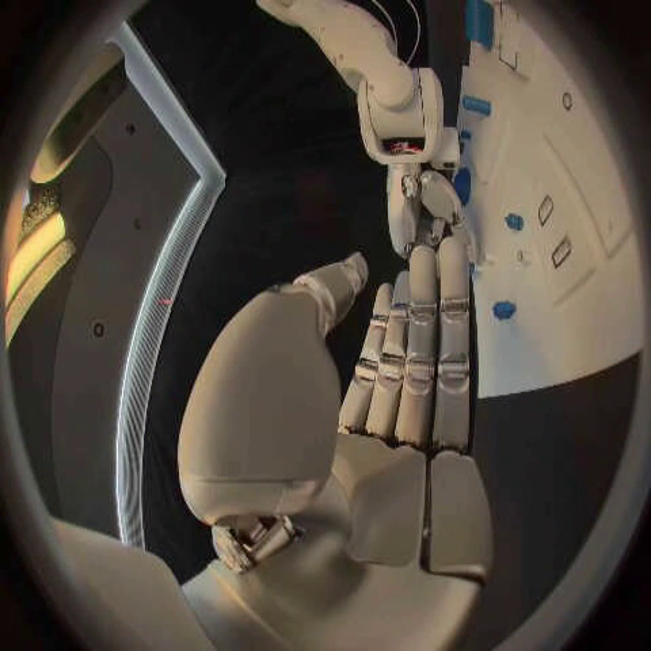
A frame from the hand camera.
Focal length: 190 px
### I'd like the distance from the camera to the spot at pixel <240, 235>. Answer in a sentence.
The distance between the lens and the spot at pixel <240, 235> is 40.5 inches.

### Which is the more faraway one, the spot at pixel <349, 172> or the spot at pixel <213, 160>? Answer in a sentence.
Checking the spot at pixel <349, 172> against the spot at pixel <213, 160>, the farther from the camera turns out to be the spot at pixel <213, 160>.

### What's the as-the-crow-flies distance from the spot at pixel <200, 224> to the spot at pixel <213, 160>? Reply in plain English.
Straight-line distance, the spot at pixel <200, 224> to the spot at pixel <213, 160>: 24.0 inches.

